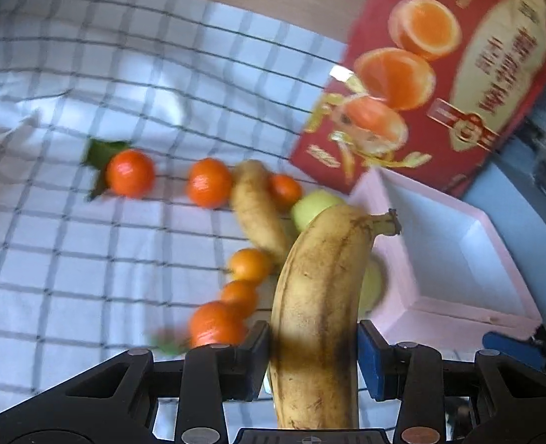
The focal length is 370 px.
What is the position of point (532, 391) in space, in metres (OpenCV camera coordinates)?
(0.057, 0.038, 0.062)

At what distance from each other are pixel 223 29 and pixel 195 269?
28.6 cm

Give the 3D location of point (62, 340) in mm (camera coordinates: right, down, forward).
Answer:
(-146, 78, 217)

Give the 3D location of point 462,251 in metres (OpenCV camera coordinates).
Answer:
(0.268, 0.041, 0.482)

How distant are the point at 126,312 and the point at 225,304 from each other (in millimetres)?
78

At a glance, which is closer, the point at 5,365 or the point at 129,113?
the point at 5,365

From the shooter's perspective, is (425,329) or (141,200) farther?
(141,200)

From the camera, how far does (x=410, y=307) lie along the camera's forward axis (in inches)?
11.25

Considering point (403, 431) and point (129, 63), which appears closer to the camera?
point (403, 431)

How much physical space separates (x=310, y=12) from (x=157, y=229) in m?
0.312

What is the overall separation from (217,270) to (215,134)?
0.177m

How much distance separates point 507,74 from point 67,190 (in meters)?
0.498

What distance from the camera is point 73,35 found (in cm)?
32.8

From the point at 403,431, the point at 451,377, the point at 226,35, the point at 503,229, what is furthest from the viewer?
the point at 503,229

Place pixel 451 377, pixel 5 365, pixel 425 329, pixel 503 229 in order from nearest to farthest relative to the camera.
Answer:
1. pixel 451 377
2. pixel 5 365
3. pixel 425 329
4. pixel 503 229

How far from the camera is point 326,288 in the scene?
5.23 inches

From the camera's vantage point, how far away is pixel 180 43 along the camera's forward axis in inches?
16.01

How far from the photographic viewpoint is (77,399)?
0.066 m

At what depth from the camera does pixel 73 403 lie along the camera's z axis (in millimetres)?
64

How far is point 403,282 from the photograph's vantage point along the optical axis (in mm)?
304

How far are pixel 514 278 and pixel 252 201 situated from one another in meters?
0.328

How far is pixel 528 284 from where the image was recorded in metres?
0.398

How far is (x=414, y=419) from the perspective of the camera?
0.062 metres
